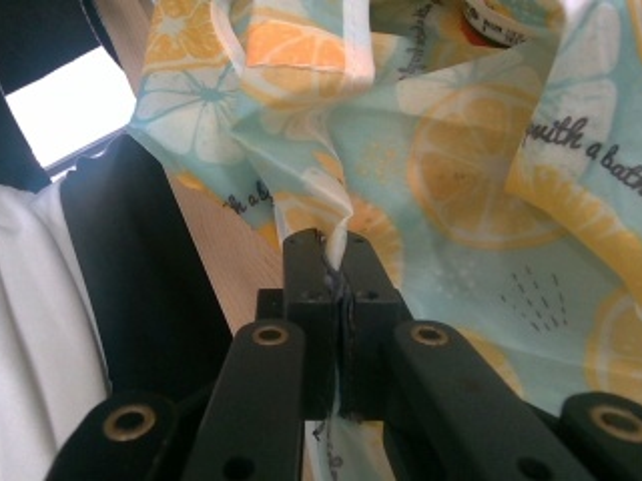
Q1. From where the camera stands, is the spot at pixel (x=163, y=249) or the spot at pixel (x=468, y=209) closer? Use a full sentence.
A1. Of the spot at pixel (x=468, y=209) and the spot at pixel (x=163, y=249), the one nearer the lens is the spot at pixel (x=468, y=209).

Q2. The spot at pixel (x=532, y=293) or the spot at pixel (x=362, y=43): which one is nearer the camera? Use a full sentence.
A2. Between the spot at pixel (x=532, y=293) and the spot at pixel (x=362, y=43), the one that comes first in depth is the spot at pixel (x=362, y=43).

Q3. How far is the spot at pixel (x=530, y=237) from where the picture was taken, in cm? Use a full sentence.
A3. Along the camera's viewing axis, the spot at pixel (x=530, y=237) is 11.9 cm out.

